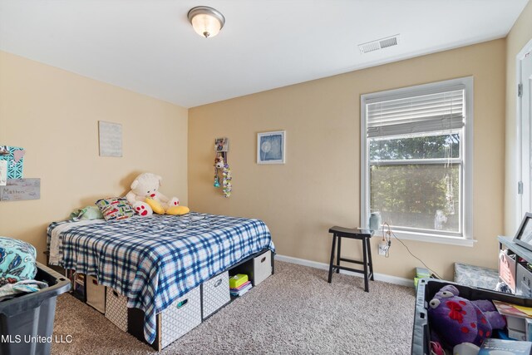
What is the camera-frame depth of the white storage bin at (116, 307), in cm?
187.6
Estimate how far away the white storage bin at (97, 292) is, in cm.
208.4
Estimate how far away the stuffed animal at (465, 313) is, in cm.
81.4
